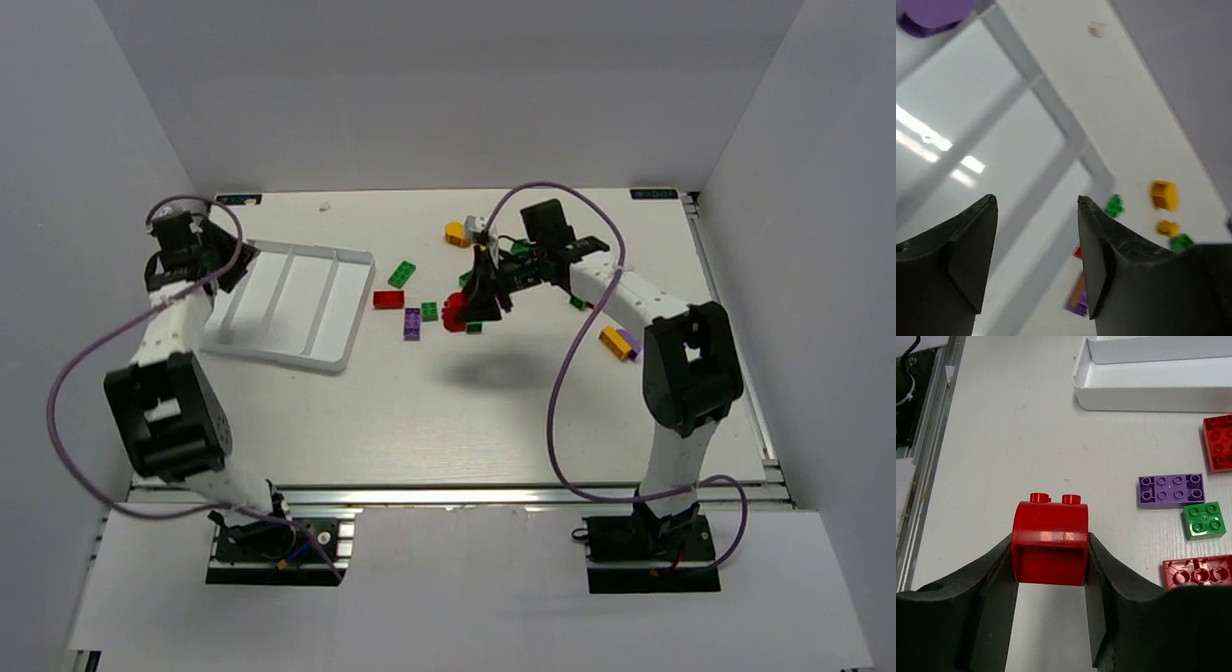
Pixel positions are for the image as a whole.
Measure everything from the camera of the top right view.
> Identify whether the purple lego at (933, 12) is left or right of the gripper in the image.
left
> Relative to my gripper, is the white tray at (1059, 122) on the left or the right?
right
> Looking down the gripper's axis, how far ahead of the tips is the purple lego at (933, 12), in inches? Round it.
6
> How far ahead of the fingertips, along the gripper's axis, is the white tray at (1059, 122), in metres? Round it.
0.19
